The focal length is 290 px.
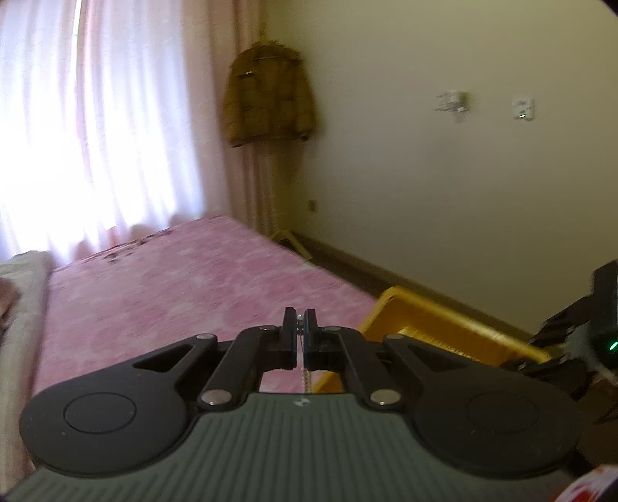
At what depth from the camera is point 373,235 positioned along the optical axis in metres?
1.782

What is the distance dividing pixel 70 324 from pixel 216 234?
26.20 inches

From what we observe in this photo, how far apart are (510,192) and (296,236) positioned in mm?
1737

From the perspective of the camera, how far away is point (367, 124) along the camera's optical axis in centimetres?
151.9

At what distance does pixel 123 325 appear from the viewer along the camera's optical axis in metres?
0.627

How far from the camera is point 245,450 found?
4.4 centimetres

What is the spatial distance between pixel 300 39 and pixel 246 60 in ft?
1.365

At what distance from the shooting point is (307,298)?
26.88 inches

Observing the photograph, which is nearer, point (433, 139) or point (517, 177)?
point (517, 177)

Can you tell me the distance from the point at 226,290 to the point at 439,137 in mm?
1157

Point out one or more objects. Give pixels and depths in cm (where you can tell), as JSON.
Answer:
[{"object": "thin pale bead chain", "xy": [304, 372]}, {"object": "brown jacket", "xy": [269, 97], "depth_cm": 172.5}]

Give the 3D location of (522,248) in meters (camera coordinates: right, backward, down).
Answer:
(0.991, -1.013, 0.019)

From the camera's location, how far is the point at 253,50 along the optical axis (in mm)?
1628

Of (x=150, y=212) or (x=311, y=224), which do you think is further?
(x=311, y=224)

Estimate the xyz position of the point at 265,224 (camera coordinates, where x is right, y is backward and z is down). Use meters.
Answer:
(-0.283, -2.218, -0.150)

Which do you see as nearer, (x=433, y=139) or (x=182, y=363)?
(x=182, y=363)

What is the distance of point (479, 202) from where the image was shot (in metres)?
1.142

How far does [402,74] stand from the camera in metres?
1.215
